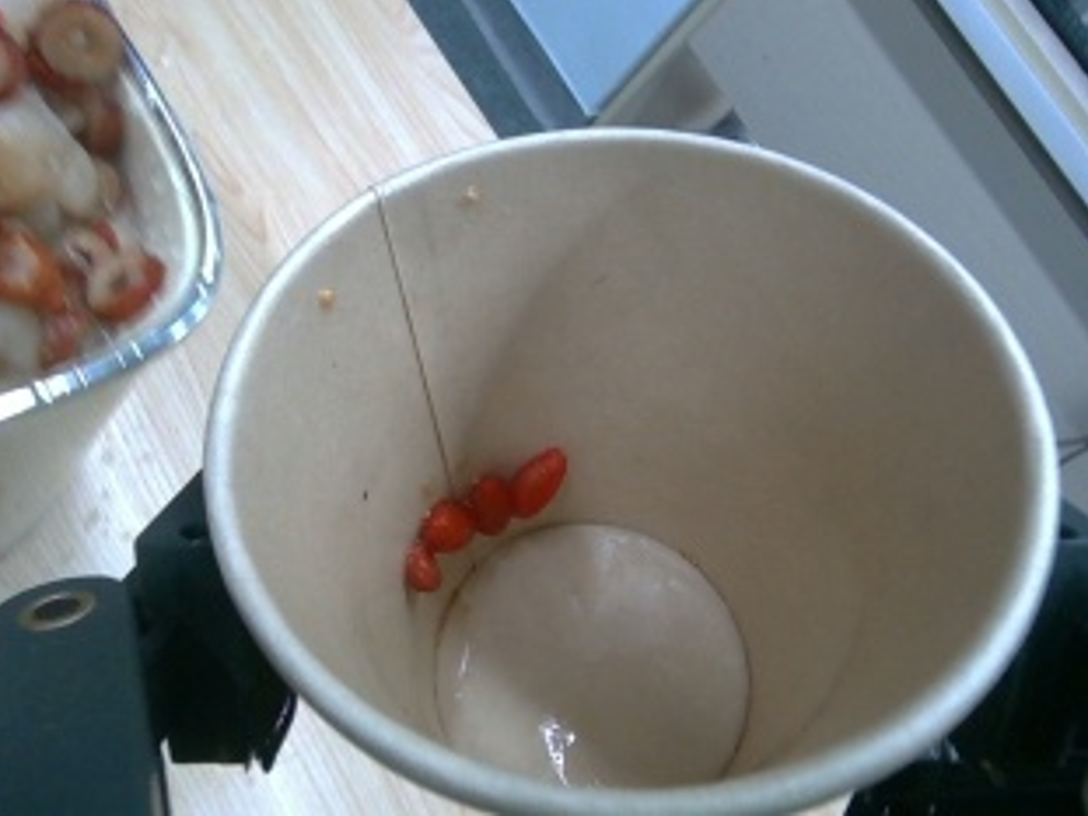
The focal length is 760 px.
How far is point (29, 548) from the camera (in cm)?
23.5
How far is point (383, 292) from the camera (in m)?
0.093
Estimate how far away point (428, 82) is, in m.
0.455
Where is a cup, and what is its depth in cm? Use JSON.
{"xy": [631, 457], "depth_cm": 13.8}
